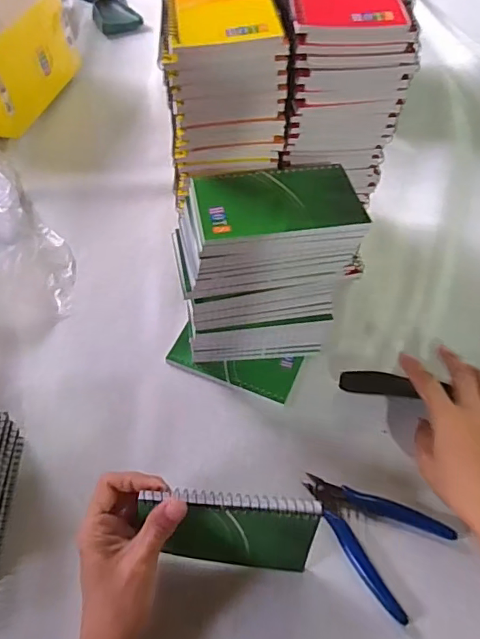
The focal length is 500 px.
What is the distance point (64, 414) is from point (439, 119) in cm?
63.1

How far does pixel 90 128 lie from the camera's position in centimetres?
78.1

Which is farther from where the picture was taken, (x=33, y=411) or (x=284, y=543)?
(x=33, y=411)

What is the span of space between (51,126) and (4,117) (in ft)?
0.30

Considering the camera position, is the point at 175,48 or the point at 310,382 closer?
the point at 175,48

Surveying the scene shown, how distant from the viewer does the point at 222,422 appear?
1.587ft

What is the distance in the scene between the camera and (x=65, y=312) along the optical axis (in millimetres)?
552

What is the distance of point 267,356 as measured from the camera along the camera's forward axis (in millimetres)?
515

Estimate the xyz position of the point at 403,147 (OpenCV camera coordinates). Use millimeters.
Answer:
(220, -238, 699)

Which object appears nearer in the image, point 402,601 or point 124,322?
point 402,601

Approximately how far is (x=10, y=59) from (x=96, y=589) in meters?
0.67

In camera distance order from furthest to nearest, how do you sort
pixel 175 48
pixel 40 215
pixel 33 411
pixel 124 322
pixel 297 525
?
pixel 40 215 > pixel 124 322 > pixel 33 411 > pixel 297 525 > pixel 175 48

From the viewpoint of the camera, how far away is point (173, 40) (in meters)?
0.35

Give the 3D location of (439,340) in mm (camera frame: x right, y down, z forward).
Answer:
(205, 20, 543)

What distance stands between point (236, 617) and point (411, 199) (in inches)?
20.43

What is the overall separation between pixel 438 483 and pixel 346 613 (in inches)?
4.78

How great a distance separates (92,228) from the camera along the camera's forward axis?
2.105ft

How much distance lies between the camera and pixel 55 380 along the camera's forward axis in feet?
1.64

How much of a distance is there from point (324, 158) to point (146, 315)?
0.824 ft

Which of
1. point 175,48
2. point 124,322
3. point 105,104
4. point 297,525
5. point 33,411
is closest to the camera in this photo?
point 175,48

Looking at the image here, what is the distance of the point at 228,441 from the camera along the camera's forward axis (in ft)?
1.55

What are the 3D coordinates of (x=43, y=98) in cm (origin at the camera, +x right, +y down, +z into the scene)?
(-30.6, -34.3, 73.7)

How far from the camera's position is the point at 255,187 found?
0.41 meters
